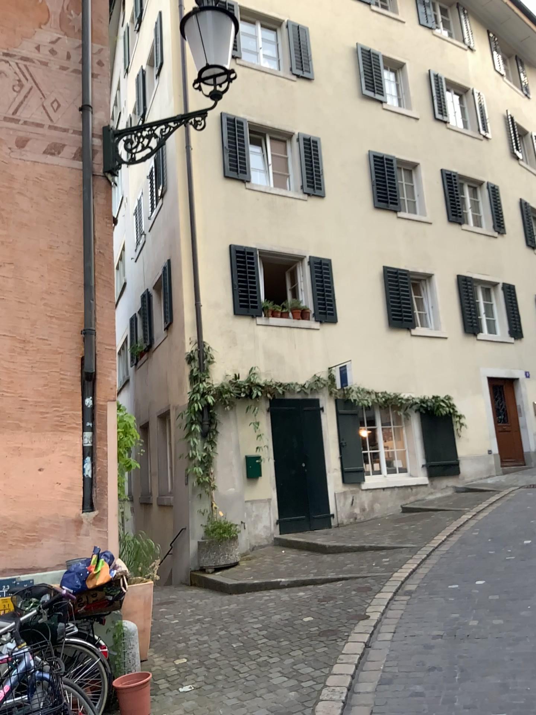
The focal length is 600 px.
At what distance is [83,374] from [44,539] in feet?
3.95

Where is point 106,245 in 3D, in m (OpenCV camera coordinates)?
(-1.31, -0.88, 4.80)

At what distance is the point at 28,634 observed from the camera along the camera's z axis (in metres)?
3.31

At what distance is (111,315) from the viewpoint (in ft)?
15.4

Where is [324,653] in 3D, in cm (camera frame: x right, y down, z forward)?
(41, 225, 452)

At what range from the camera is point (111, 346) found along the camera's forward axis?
4.64 metres

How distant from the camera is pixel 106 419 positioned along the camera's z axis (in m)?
4.48

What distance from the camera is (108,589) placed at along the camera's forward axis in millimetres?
3936

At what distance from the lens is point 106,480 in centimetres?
442

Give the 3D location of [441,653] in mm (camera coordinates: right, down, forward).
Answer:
(1236, 2141, 4309)

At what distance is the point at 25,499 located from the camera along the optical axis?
4.15m

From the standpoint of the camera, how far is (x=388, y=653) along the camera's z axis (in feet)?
14.5

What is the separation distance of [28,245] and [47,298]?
43 cm

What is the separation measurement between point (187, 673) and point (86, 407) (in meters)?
2.11

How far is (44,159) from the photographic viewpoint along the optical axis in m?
4.78
